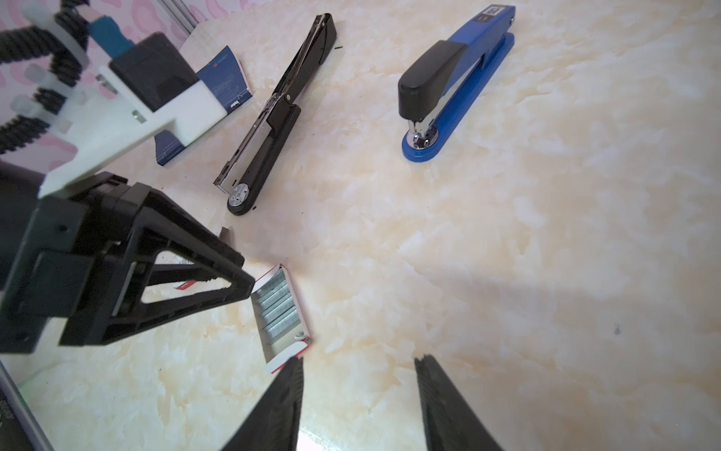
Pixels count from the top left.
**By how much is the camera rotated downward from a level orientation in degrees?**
58

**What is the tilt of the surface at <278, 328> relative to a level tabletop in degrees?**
2

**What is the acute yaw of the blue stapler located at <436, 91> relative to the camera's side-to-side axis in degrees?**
45

